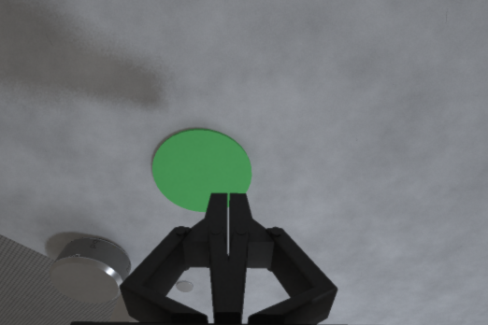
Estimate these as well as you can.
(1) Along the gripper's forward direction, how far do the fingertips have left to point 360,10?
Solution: 0.101 m
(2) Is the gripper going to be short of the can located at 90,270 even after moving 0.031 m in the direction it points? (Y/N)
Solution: Y
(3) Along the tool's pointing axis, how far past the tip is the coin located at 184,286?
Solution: 0.102 m
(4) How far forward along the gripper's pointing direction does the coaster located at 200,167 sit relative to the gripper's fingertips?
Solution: 0.099 m
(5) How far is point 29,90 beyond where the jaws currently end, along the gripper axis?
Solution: 0.105 m
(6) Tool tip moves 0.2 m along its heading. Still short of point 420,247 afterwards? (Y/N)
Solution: N
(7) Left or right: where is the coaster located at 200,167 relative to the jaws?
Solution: left
